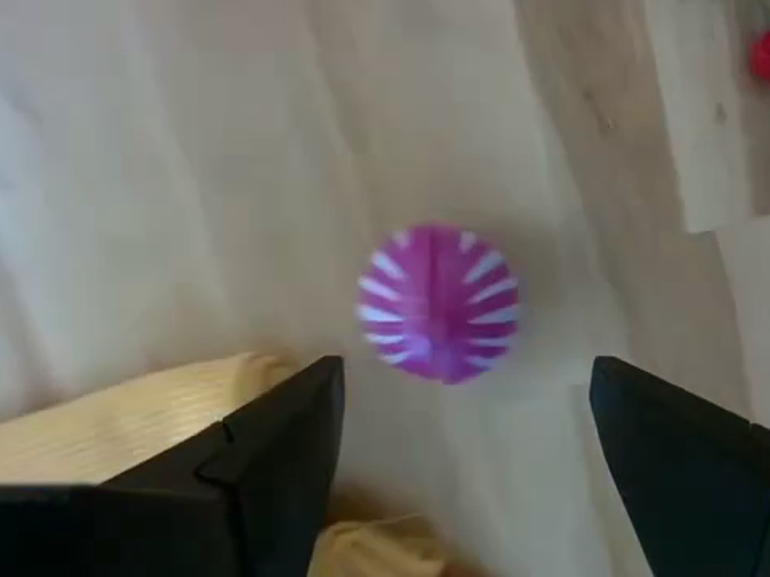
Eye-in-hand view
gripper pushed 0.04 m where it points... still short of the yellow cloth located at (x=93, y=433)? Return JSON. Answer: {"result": true}
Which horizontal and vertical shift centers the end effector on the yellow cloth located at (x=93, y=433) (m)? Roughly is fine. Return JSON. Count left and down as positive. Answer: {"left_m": 0.13, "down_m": 0.05}
